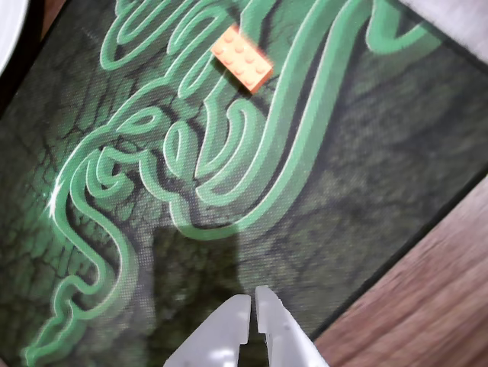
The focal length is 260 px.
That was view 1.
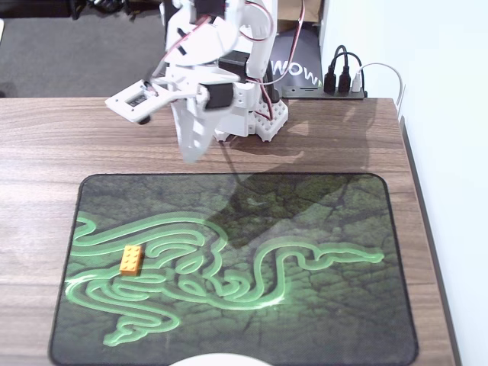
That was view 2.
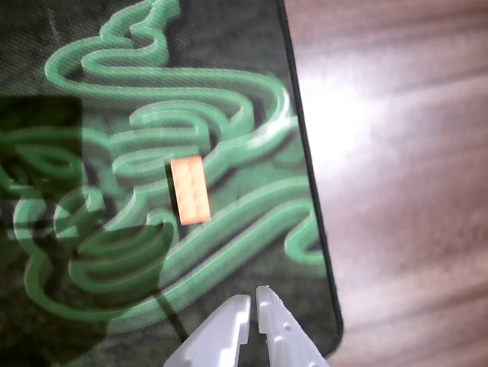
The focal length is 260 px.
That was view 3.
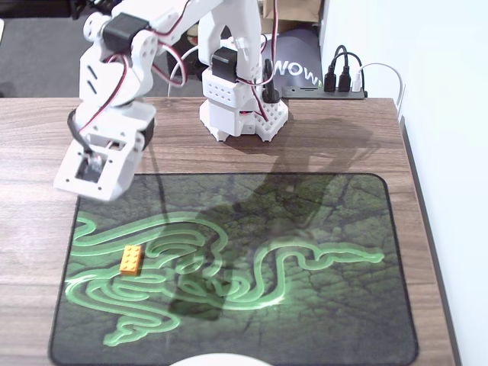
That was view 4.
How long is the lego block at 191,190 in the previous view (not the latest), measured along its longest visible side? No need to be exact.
roughly 36 mm
